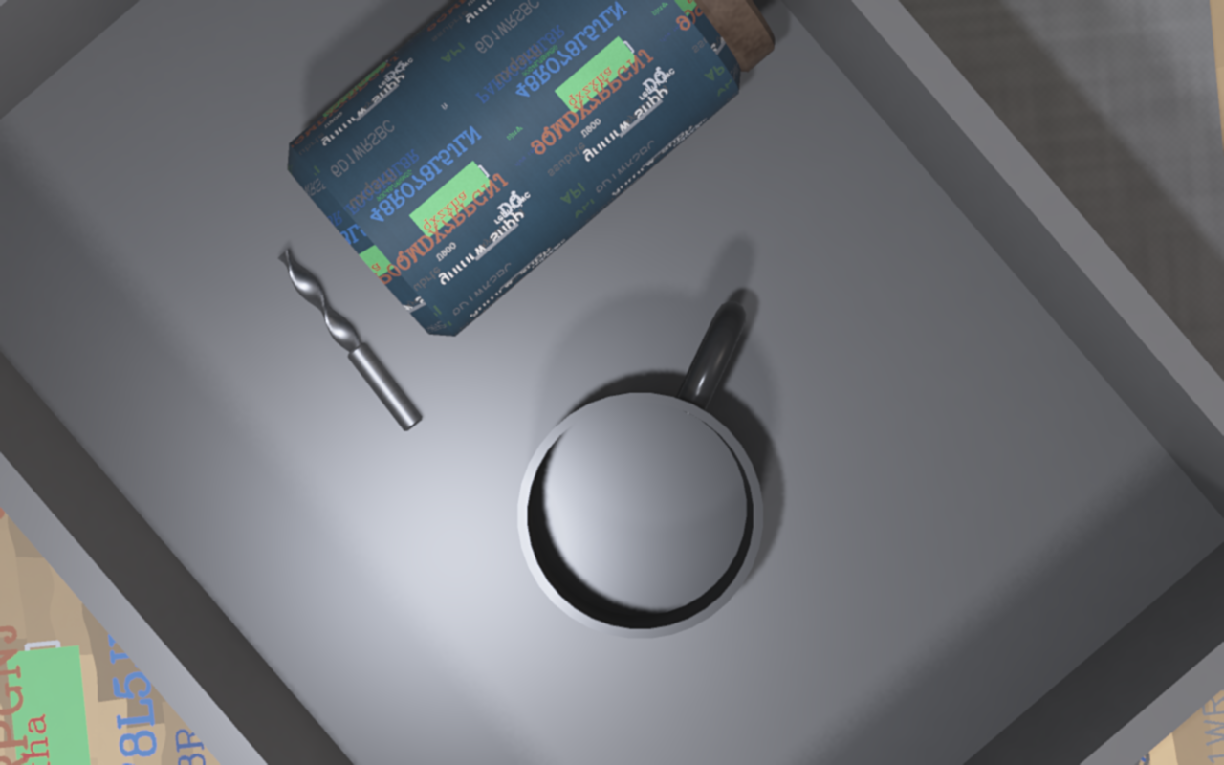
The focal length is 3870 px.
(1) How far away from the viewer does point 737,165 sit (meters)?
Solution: 1.32 m
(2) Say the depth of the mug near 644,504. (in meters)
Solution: 1.31 m
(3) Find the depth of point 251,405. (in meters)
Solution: 1.32 m
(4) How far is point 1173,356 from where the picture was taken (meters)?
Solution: 1.15 m
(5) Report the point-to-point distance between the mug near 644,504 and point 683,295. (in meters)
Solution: 0.07 m
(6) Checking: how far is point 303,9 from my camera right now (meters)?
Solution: 1.32 m
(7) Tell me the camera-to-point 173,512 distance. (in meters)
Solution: 1.32 m
